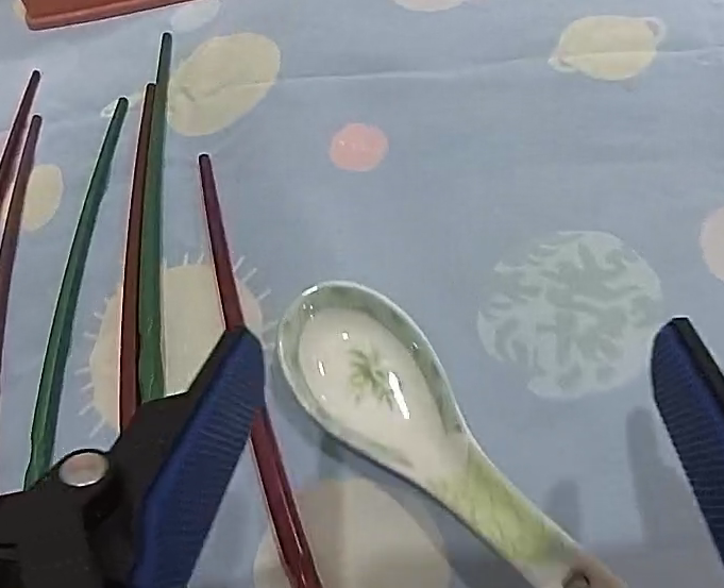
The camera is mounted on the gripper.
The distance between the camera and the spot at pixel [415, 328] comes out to 7 in.
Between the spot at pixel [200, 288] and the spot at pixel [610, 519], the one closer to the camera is the spot at pixel [610, 519].
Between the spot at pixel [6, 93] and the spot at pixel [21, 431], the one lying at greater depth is the spot at pixel [6, 93].
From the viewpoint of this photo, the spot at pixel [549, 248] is 7 in away.
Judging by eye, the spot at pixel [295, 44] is 10 in from the camera.
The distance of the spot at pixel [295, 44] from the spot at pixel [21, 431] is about 7 in.
